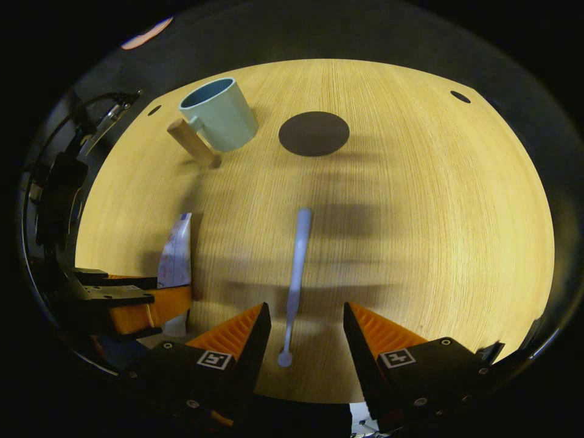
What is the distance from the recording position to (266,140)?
0.225 meters

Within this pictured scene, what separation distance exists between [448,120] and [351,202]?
0.249 meters

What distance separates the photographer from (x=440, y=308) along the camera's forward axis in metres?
0.126

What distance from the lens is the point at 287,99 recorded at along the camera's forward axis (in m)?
0.253

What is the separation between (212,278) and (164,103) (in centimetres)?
58.5

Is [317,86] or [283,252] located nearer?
[283,252]

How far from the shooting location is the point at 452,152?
0.175 meters

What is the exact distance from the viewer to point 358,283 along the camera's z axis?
6.02 inches

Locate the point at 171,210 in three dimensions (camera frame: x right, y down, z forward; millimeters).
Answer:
(-155, -14, 219)

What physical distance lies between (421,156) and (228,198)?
228mm

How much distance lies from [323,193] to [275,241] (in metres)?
0.069

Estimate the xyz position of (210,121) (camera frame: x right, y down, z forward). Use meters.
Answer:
(-0.091, -0.121, 0.177)

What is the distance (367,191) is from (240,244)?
0.447 ft

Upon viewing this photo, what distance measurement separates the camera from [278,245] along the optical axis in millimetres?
178

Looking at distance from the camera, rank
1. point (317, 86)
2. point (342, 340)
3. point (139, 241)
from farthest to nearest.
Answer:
point (317, 86) → point (139, 241) → point (342, 340)

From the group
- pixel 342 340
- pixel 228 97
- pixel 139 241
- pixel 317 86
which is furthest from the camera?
pixel 317 86

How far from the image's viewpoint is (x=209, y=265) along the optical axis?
18.4cm

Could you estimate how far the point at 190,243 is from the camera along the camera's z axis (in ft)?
0.648

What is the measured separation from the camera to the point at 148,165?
0.267m

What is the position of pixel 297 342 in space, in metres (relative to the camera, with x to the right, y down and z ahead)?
(0.003, 0.126, 0.144)

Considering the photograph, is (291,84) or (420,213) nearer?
(420,213)

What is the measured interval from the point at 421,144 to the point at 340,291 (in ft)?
0.700
